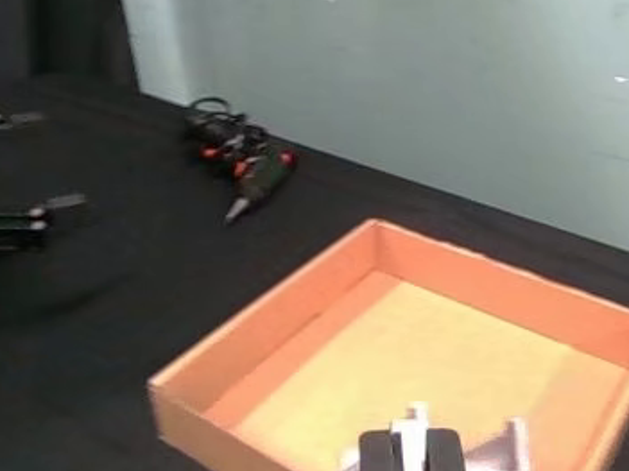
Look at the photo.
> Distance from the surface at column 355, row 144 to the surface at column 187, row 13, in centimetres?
Around 37.7 centimetres.
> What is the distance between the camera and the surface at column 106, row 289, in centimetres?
Around 49.5 centimetres.
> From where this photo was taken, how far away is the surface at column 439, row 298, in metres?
Around 0.474 metres.
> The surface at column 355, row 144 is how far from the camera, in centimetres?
Around 103.8 centimetres.
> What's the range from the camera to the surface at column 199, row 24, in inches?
Around 45.3 inches.
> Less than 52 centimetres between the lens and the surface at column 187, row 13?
No.
